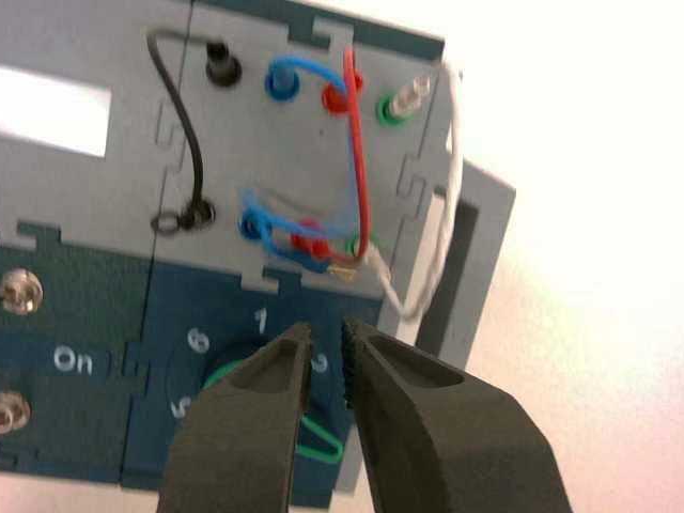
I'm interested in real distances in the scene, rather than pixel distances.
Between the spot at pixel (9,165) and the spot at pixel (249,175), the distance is 3.7 in.
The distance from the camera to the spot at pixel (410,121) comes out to 7.5 in.
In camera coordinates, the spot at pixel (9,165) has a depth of 6.5 in.
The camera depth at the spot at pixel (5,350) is 7.0 in.
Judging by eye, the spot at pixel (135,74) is 6.6 in from the camera.
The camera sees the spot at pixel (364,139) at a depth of 7.4 in.
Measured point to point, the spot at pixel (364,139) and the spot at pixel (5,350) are 6.8 in apart.
